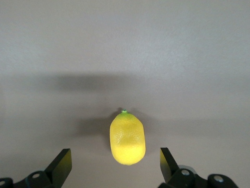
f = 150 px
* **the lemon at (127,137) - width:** 5.3 centimetres.
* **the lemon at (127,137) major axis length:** 8.5 centimetres.
